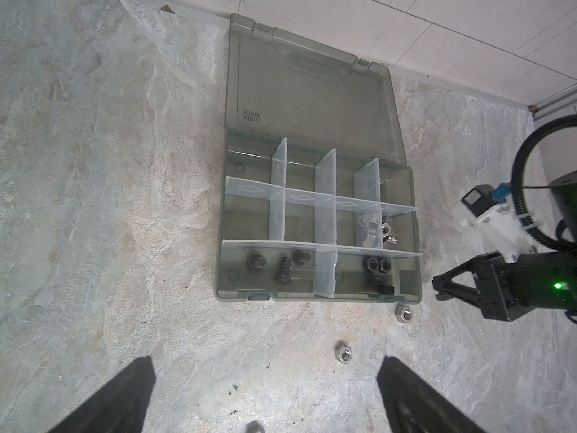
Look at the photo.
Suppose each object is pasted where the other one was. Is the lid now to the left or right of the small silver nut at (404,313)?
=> Right.
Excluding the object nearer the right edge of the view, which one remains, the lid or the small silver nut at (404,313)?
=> The lid.
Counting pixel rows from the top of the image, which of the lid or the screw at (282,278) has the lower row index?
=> The lid.
